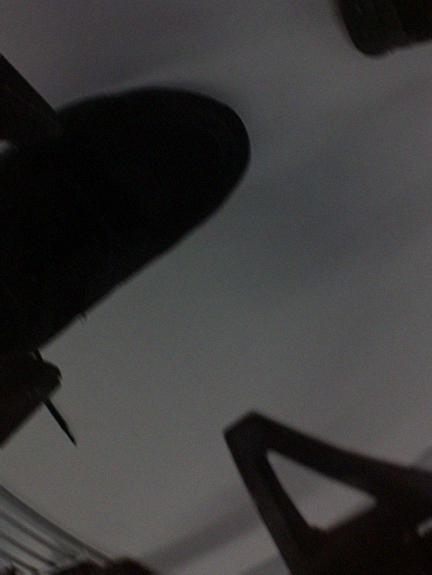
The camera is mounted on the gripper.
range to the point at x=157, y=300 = 27 centimeters
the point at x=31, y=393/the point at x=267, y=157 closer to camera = the point at x=31, y=393
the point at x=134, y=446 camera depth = 31 centimeters
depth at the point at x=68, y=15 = 18 centimeters
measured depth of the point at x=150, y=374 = 29 centimeters
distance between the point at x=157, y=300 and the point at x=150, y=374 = 6 centimeters
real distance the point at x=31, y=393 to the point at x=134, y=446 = 26 centimeters
